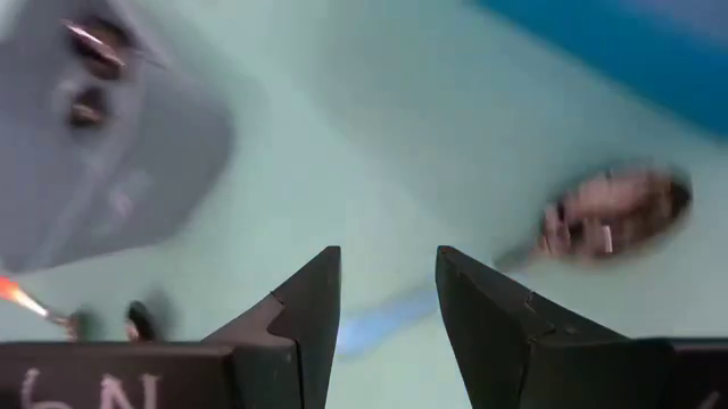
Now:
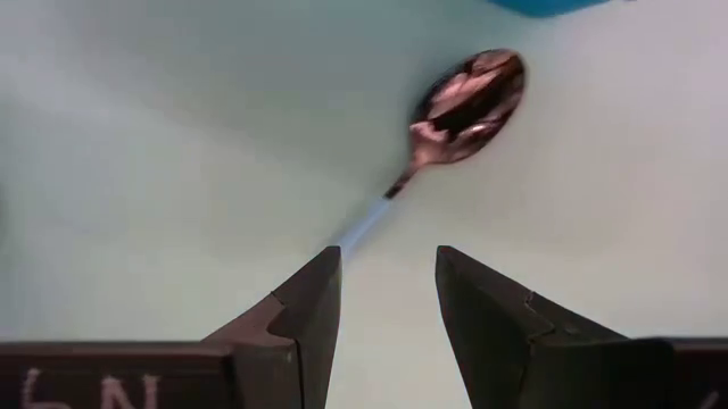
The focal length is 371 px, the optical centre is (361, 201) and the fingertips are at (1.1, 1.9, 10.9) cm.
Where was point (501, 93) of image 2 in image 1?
[643, 212]
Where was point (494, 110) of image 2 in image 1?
[629, 225]
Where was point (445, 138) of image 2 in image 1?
[570, 236]
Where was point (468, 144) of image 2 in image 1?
[592, 251]
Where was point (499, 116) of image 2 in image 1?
[634, 231]
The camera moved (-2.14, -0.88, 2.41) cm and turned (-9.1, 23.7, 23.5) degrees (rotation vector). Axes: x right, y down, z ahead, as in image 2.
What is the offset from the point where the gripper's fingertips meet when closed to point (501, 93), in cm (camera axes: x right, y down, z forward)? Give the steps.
Match in image 1: (643, 212)
Lens distortion: small
Corrected for the turn = (643, 212) rotated by (9.1, -23.7, -23.5) degrees = (432, 89)
Shift in x = 432 - 501 = -69 px
Pixels from centre = 432 - 361 = 71 px
Depth = (focal length * move right - pixels from centre * move ahead) / shift = (371 * (-2.14) - 71 * 2.41) / (-69) = (-793.94 - 171.11) / (-69) = -965.05 / (-69) = 14.0 cm
Right of the camera = (x - centre x) * depth / focal length = (501 - 361) * 14.0 / 371 = 5.3 cm
Down from the camera = (y - centre y) * depth / focal length = (93 - 201) * 14.0 / 371 = -4.1 cm
From the fingertips = (right, down, depth) - fingertips = (5.3, -4.1, 14.0) - (1.1, 1.9, 10.9) = (4.2, -6.0, 3.1) cm
Between the fingers? no
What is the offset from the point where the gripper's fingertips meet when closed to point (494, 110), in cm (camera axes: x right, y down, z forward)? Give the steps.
Match in image 1: (629, 225)
Lens distortion: small
Corrected for the turn = (629, 225) rotated by (9.1, -23.7, -23.5) degrees = (426, 103)
Shift in x = 426 - 494 = -68 px
Pixels from centre = 426 - 361 = 65 px
Depth = (focal length * move right - pixels from centre * move ahead) / shift = (371 * (-2.14) - 65 * 2.41) / (-68) = (-793.94 - 156.65) / (-68) = -950.59 / (-68) = 14.0 cm
Right of the camera = (x - centre x) * depth / focal length = (494 - 361) * 14.0 / 371 = 5.0 cm
Down from the camera = (y - centre y) * depth / focal length = (110 - 201) * 14.0 / 371 = -3.4 cm
From the fingertips = (right, down, depth) - fingertips = (5.0, -3.4, 14.0) - (1.1, 1.9, 10.9) = (3.9, -5.3, 3.1) cm
Between the fingers? no
